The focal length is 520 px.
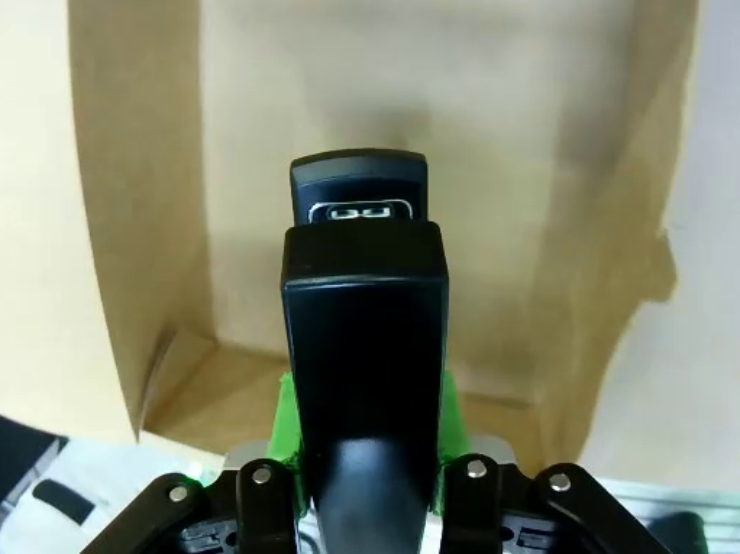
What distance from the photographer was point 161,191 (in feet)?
0.69

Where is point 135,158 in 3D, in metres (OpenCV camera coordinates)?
(-0.090, -0.046, 0.187)

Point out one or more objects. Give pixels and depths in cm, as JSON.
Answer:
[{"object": "stapler", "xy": [361, 342], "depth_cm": 9.5}]

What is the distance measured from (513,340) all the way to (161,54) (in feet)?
0.67

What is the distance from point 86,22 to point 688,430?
34.1 cm

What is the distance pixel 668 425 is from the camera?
10.04 inches

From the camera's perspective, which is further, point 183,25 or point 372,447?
point 183,25

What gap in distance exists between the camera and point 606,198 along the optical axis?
0.668 ft

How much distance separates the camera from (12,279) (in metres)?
0.18

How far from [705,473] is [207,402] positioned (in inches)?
11.60

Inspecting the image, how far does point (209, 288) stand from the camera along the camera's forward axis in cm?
26.8

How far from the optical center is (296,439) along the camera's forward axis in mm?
116

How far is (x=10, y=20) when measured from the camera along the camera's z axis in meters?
0.13

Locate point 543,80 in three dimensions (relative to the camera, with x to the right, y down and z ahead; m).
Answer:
(0.070, -0.078, 0.194)

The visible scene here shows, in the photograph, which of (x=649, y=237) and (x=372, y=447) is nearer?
(x=372, y=447)

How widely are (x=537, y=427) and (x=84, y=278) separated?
21.4cm

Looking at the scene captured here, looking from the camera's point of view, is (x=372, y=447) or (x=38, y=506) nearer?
(x=372, y=447)

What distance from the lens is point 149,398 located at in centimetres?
21.9
